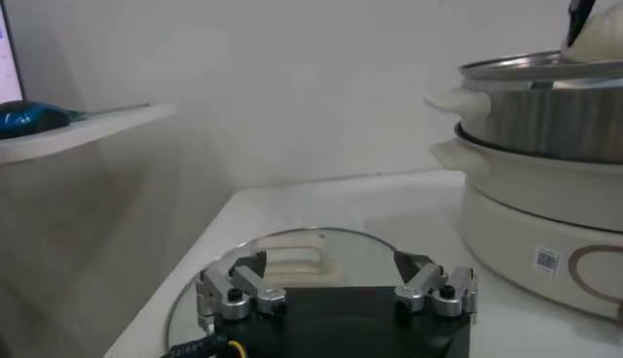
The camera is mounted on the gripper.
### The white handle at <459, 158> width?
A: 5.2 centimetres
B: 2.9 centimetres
B

